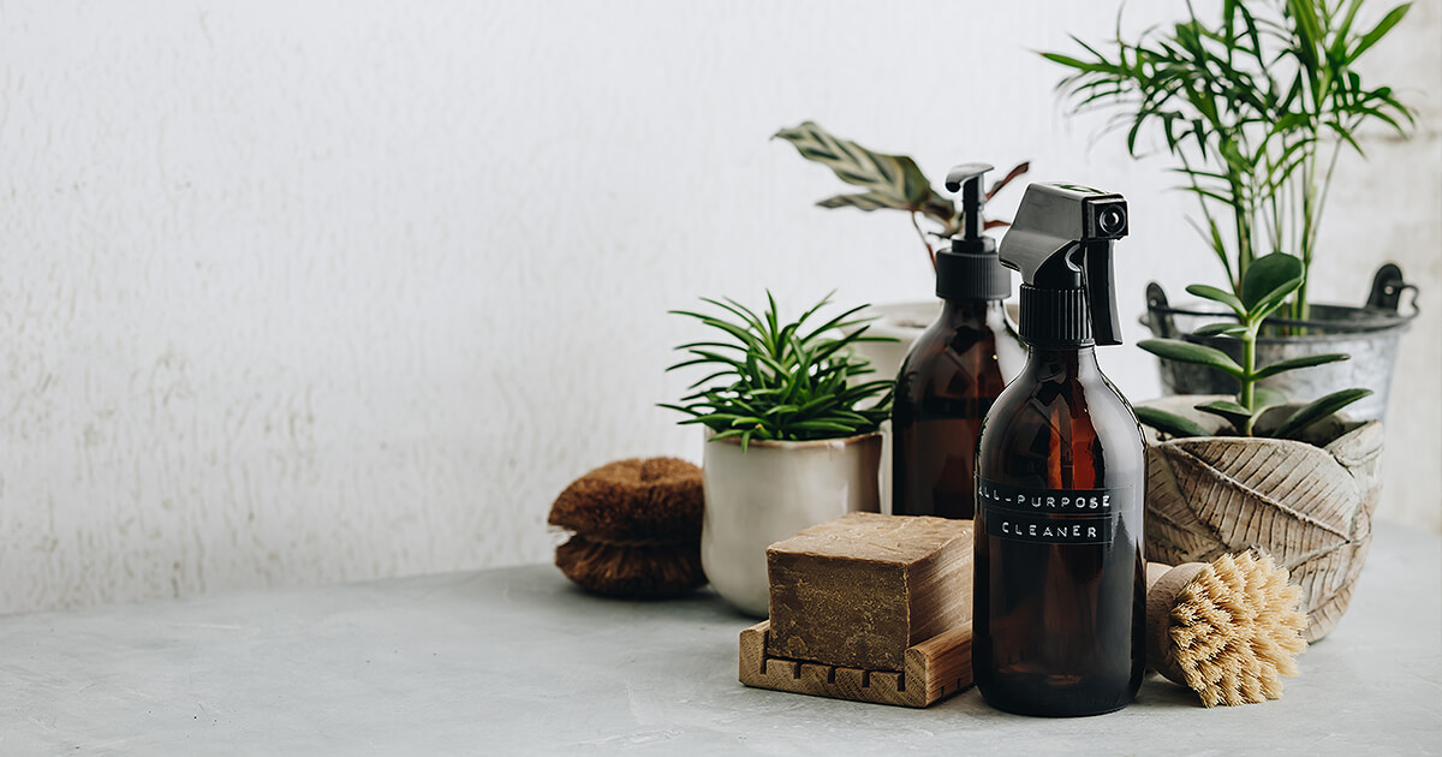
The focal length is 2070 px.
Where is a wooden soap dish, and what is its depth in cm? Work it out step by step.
Pixel: (856, 684)
Edge pixels: (740, 669), (971, 672)
Apparent span = √((971 - 740)² + (672 - 669)²) = 231 px
True span ≈ 10.0 cm
Distance from the camera = focal length × true span / apparent span = 2070 × 10.0 / 231 = 89.6 cm
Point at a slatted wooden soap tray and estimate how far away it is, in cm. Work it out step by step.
Pixel: (865, 612)
Edge pixels: (742, 649), (969, 583)
Apparent span = √((969 - 742)² + (649 - 583)²) = 236 px
True span ≈ 10.3 cm
Distance from the camera = focal length × true span / apparent span = 2070 × 10.3 / 236 = 90.3 cm
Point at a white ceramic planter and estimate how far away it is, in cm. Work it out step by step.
Pixel: (776, 504)
Edge pixels: (701, 561), (880, 434)
Apparent span = √((880 - 701)² + (561 - 434)²) = 219 px
True span ≈ 10.7 cm
Distance from the camera = focal length × true span / apparent span = 2070 × 10.7 / 219 = 101.1 cm
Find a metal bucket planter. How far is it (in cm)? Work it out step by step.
Pixel: (1315, 338)
Edge pixels: (1154, 334), (1399, 340)
Apparent span = √((1399 - 1154)² + (340 - 334)²) = 245 px
True span ≈ 13.7 cm
Distance from the camera = focal length × true span / apparent span = 2070 × 13.7 / 245 = 115.8 cm
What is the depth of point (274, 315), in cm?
115.7
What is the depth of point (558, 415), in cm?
123.7
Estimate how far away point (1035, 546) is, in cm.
85.9
